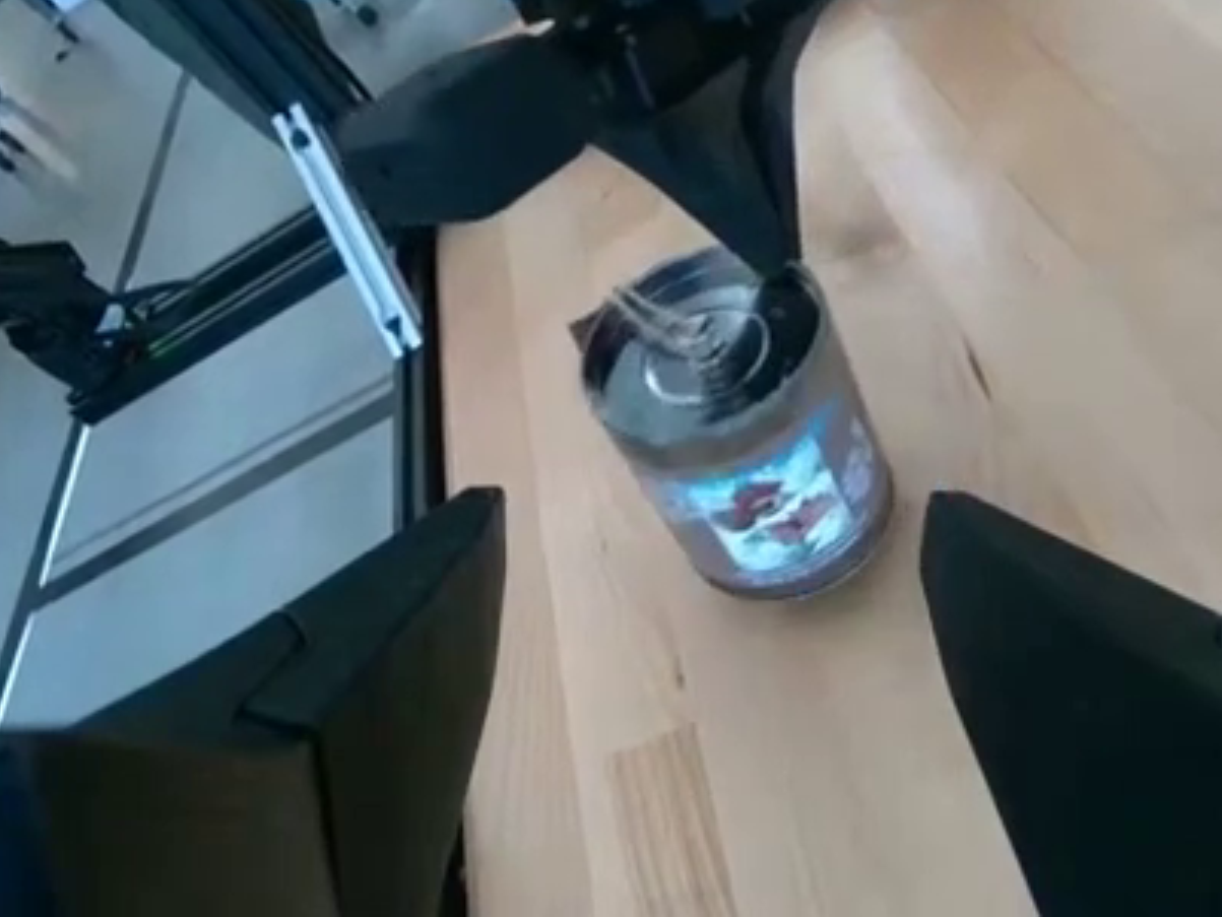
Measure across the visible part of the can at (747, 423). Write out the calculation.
Actual size ~ 6.9 cm
Edges: (639, 478), (851, 372)
Size in the image = sqrt((851 - 639)**2 + (478 - 372)**2) = 237 px
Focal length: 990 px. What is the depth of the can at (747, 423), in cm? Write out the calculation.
Distance from the camera = focal length * actual size / size in the image = 990 * 6.9 / 237 = 28.8 cm
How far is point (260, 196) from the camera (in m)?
2.90
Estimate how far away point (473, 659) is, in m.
0.09
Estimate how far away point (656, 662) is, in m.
0.35
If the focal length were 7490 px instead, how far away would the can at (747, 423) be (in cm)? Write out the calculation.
Distance from the camera = focal length * actual size / size in the image = 7490 * 6.9 / 237 = 218.1 cm
